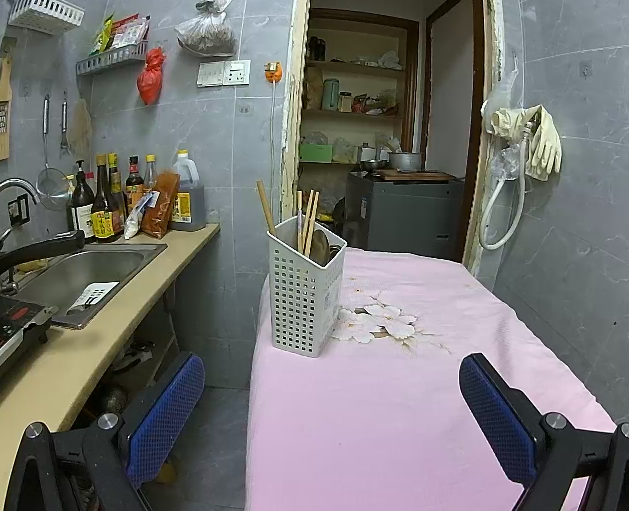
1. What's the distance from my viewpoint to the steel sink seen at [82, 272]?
About 73.4 cm
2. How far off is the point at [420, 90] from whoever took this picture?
About 189.4 cm
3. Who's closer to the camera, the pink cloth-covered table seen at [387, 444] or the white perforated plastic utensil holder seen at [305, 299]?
The pink cloth-covered table
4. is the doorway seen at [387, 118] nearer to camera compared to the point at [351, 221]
Nope
